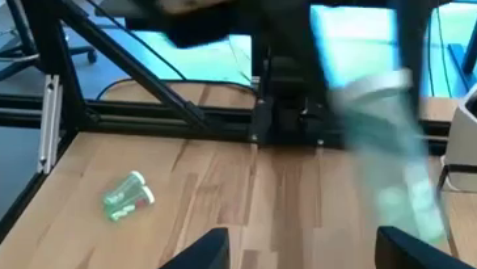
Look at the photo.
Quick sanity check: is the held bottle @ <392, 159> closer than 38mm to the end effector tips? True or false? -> False.
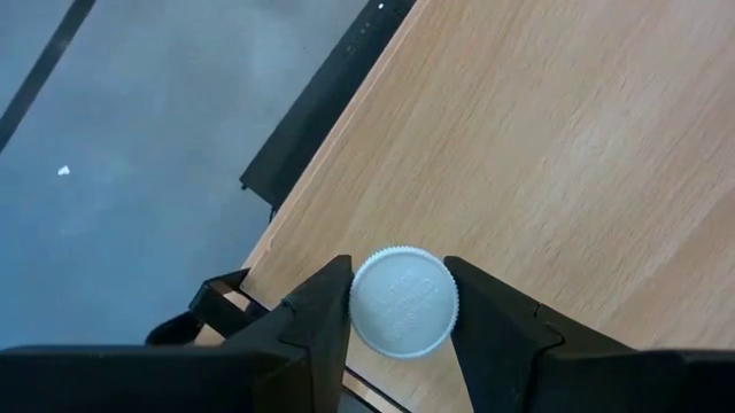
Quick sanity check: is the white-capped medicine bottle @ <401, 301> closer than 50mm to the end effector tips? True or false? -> True.
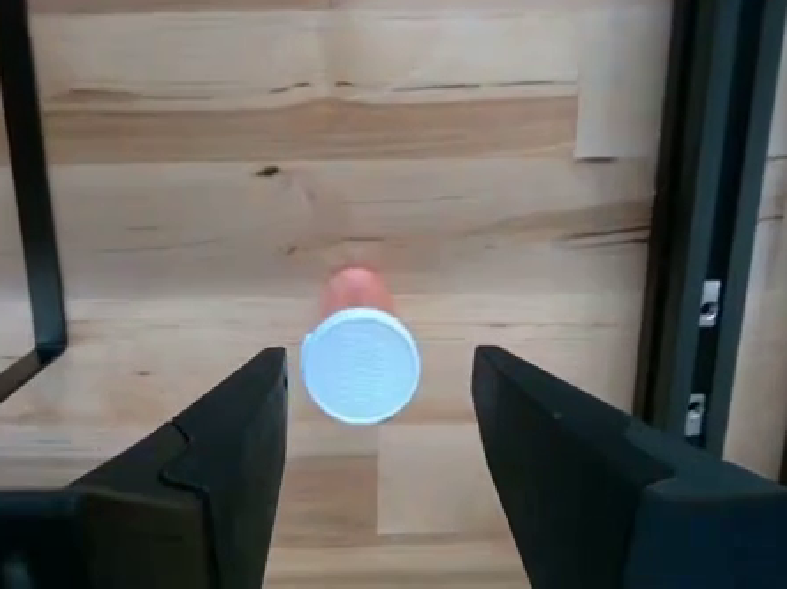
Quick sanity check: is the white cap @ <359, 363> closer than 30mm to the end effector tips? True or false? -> True.
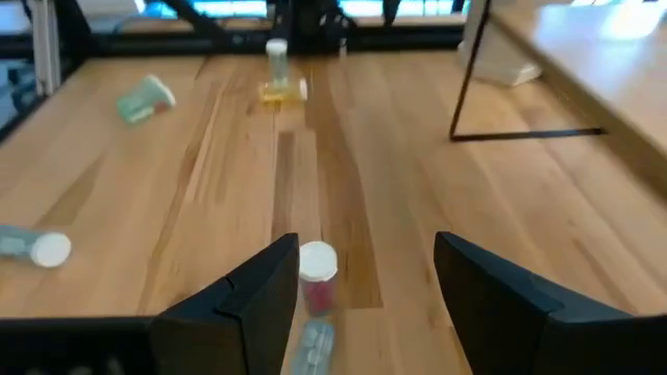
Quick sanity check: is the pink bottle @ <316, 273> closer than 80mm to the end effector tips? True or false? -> False.
